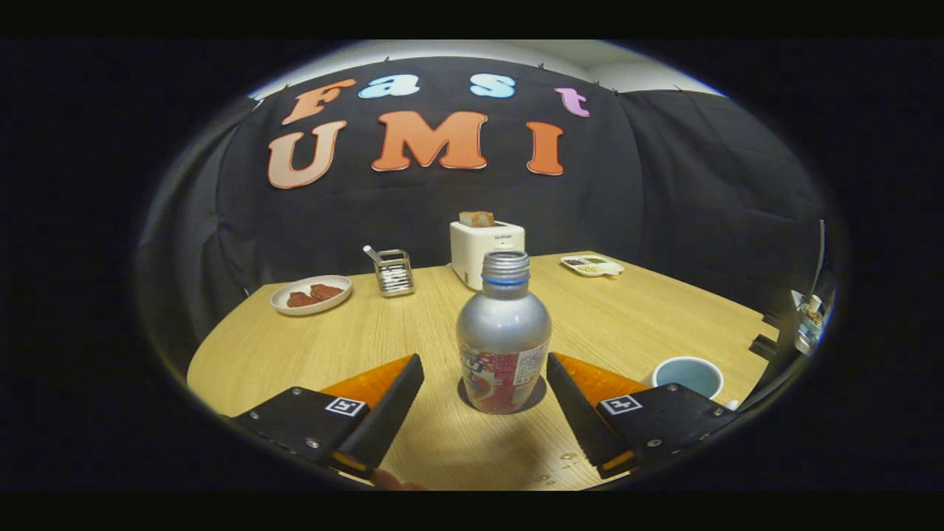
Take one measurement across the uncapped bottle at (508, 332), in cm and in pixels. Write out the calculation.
Actual size ≈ 6.1 cm
Edge pixels: (456, 332), (551, 332)
Apparent size = 551 − 456 = 95 px
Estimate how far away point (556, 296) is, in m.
0.454
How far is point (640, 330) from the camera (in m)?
0.323
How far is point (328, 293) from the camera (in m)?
0.433
